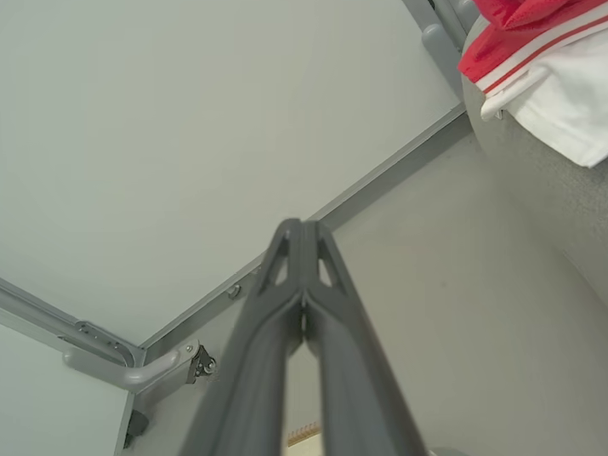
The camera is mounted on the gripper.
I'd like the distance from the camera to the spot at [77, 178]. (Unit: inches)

28.4 inches

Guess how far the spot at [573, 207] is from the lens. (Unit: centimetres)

26.3 centimetres

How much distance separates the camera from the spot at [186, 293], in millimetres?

912 millimetres

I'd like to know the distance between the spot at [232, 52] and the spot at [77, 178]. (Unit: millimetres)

359 millimetres

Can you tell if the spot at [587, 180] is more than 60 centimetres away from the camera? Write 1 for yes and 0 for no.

0

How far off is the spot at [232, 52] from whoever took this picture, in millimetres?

628 millimetres

